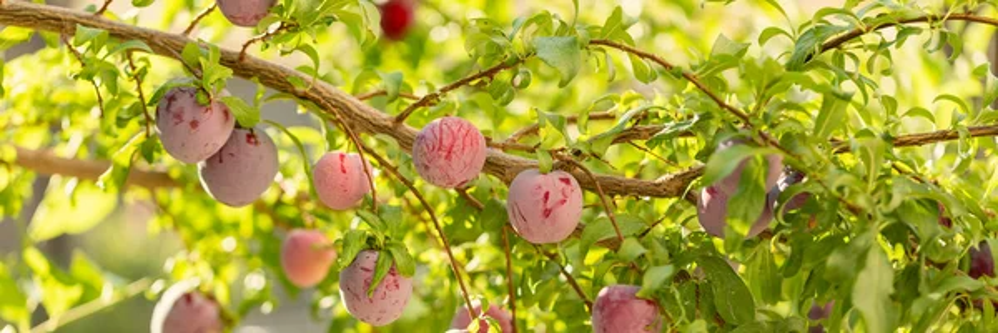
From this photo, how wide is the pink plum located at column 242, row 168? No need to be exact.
approx. 2in
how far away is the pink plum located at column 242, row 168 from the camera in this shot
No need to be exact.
approx. 48in
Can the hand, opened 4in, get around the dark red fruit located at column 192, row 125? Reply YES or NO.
YES
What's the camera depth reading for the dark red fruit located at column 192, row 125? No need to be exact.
approx. 46in
